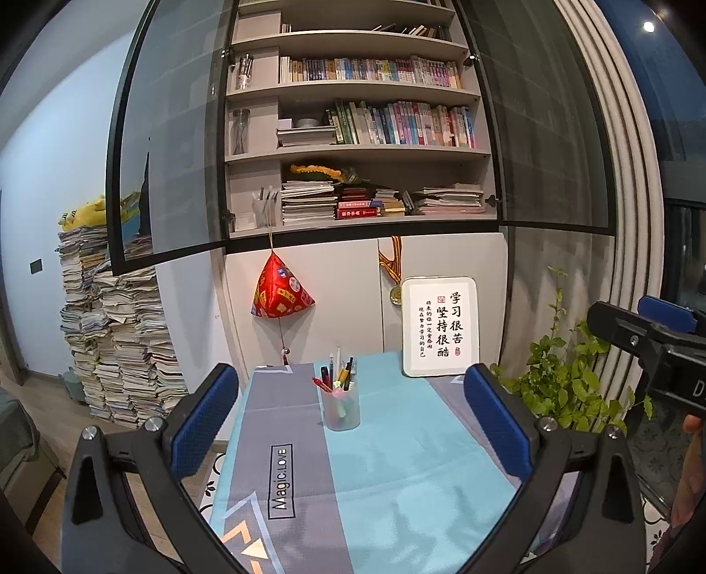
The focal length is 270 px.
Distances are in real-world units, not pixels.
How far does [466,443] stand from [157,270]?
3.229 ft

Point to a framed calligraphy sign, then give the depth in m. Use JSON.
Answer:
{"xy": [440, 326], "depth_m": 0.621}

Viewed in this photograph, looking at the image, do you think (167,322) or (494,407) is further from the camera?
(167,322)

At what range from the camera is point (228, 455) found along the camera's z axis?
14.67 inches

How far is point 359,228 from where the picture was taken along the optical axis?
0.880 meters

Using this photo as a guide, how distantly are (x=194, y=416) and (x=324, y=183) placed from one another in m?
0.933

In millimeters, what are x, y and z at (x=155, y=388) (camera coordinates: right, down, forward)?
(-895, 449, 910)

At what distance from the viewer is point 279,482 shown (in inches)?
12.90

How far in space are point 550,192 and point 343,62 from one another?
0.953 m

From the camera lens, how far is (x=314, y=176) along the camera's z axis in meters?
0.910

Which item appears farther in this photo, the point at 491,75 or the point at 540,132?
the point at 491,75

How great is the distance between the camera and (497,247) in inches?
37.19

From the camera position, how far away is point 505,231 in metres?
0.941

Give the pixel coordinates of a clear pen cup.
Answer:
[341,409]

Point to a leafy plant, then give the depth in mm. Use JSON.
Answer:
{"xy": [569, 380], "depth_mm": 594}

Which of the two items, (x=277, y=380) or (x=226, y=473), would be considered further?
(x=277, y=380)

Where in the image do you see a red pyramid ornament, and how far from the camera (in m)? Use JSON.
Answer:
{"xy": [283, 289], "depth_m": 0.748}

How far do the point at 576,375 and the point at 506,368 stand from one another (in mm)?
556

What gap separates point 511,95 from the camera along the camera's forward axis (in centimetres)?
68.9

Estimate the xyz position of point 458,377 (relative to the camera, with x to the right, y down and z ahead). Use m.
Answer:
(0.245, 0.211, 0.582)

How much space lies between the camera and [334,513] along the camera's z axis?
10.84 inches
